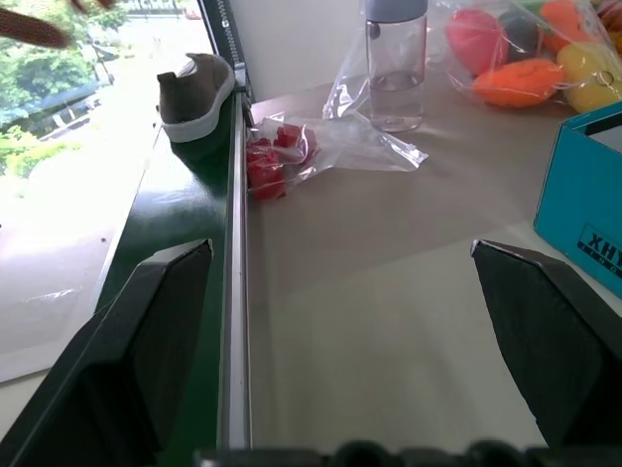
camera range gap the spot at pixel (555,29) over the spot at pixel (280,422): 8 inches
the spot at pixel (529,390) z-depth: 3 inches
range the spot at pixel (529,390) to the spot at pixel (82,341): 3 inches
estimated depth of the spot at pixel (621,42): 17 inches
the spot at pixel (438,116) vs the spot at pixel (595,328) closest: The spot at pixel (595,328)
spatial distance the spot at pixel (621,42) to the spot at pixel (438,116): 8 inches
